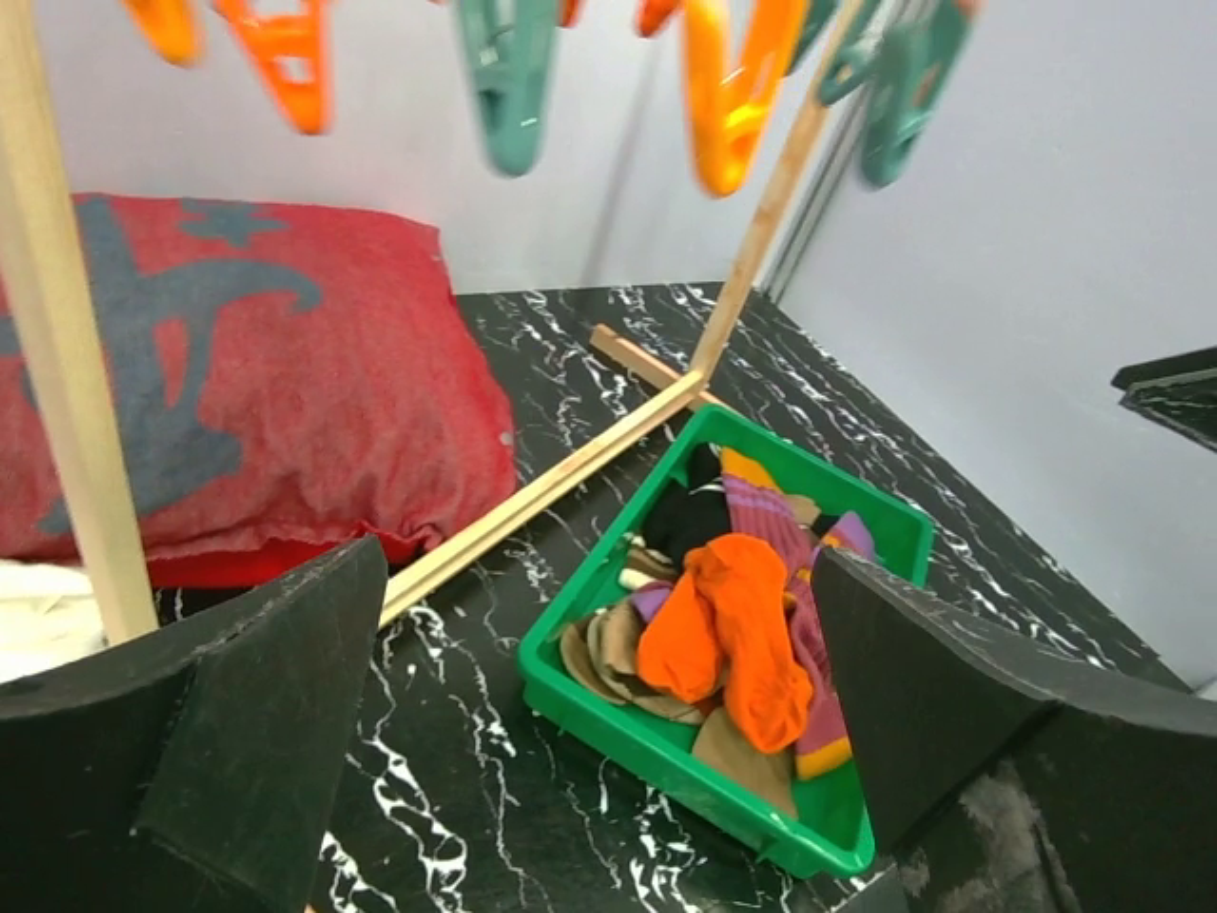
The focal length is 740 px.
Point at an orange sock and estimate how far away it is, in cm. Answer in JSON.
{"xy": [729, 588], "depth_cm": 52.5}
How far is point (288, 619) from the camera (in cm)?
10.2
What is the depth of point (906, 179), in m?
0.947
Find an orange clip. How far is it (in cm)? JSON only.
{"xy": [729, 96], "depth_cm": 19.8}
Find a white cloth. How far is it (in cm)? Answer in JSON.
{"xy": [48, 607], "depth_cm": 38.9}
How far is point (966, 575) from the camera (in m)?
0.754
